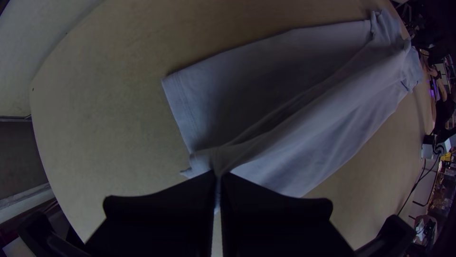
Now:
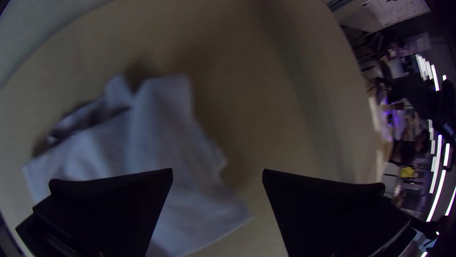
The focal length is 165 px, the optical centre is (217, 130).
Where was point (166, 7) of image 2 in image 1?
out of view
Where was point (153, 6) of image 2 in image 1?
out of view
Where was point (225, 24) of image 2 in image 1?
out of view
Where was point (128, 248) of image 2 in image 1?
on the gripper
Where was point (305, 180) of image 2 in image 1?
on the gripper
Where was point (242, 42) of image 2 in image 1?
out of view
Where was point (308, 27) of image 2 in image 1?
out of view
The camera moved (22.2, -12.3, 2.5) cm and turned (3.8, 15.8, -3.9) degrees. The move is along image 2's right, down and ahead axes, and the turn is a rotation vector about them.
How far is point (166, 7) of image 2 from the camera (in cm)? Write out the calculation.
In image 1: out of view, so can't triangulate
Depth by eye ≈ 23.3 cm
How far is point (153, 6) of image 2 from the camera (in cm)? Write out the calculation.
In image 1: out of view, so can't triangulate
Depth by eye ≈ 22.6 cm
